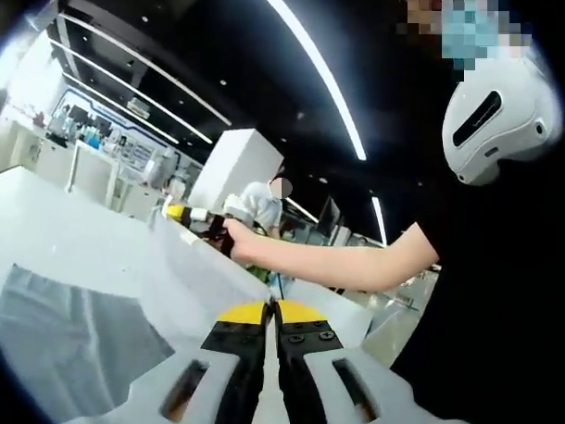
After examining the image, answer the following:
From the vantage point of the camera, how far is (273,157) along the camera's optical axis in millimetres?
4040

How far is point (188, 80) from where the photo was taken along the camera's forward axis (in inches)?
107.23

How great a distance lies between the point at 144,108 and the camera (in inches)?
174.16

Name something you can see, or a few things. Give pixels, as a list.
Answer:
- white towel (198, 269)

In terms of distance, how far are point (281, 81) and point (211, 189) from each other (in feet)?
7.374

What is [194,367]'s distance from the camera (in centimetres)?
4.7

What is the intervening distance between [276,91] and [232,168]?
5.127ft

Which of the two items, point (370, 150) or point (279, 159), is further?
point (279, 159)

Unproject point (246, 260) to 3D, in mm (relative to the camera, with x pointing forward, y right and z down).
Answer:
(322, -60, 82)

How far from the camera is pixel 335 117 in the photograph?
247.6cm

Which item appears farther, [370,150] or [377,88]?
[370,150]

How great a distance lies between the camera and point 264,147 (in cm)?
378.2

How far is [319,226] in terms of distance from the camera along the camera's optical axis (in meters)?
1.932

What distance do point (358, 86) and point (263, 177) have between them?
2634 millimetres

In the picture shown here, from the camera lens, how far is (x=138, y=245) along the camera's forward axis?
631 millimetres

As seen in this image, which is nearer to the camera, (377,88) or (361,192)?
(377,88)

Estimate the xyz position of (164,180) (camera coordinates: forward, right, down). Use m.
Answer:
(3.107, -2.163, -0.588)

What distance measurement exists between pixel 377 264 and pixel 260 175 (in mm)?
3746
